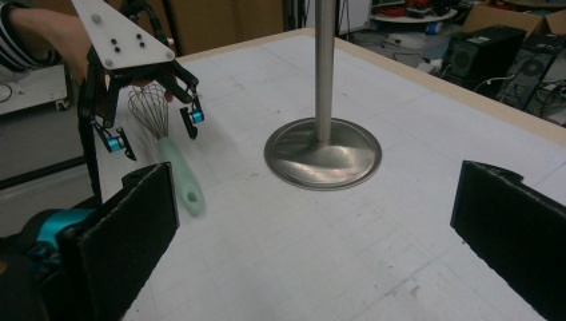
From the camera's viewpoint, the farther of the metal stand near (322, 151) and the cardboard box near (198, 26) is the cardboard box.
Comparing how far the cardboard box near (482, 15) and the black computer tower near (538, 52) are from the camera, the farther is the cardboard box.
